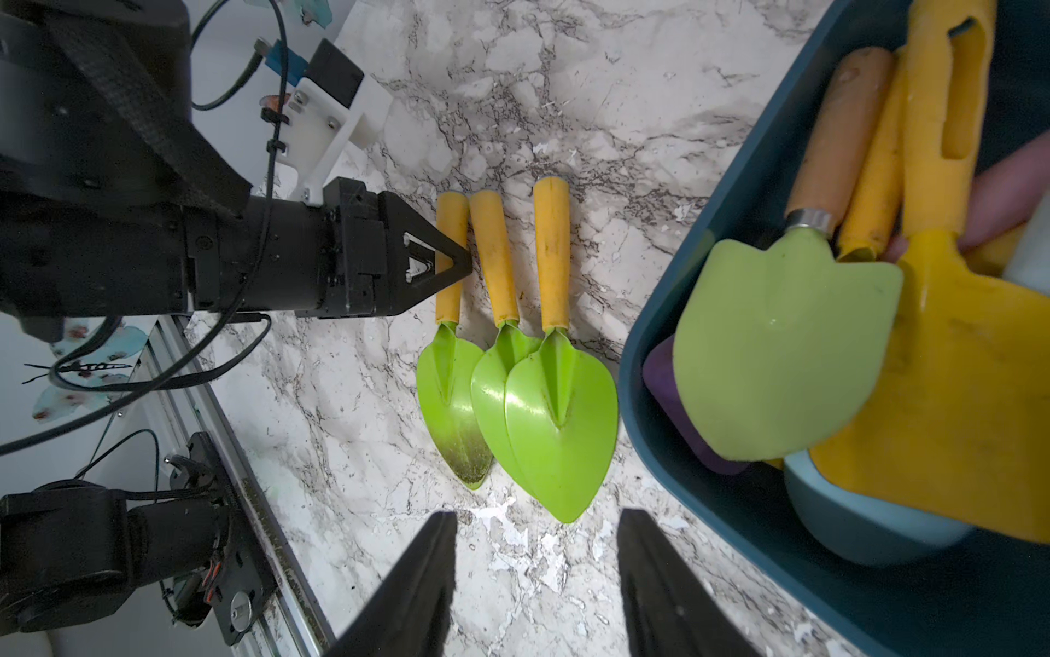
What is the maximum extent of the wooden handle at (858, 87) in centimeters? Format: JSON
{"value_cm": 7.4}
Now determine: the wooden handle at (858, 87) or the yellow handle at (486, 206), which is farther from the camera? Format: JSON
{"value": "yellow handle"}
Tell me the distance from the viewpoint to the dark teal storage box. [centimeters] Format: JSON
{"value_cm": 14.7}
